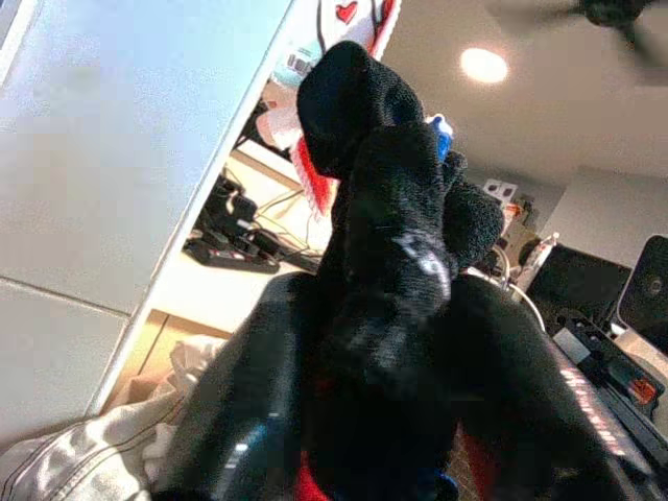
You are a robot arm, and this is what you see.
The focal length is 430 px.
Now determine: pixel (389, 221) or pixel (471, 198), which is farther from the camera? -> pixel (471, 198)
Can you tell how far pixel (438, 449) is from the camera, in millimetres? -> approx. 71 millimetres
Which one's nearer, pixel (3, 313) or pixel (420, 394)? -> pixel (420, 394)
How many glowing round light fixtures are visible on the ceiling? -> One
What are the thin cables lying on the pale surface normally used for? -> Carrying power or data
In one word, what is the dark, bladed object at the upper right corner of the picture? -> Fan
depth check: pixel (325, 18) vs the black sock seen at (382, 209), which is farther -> pixel (325, 18)
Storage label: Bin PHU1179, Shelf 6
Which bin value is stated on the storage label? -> PHU1179
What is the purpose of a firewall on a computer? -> A firewall monitors network traffic and blocks connections that are not permitted.
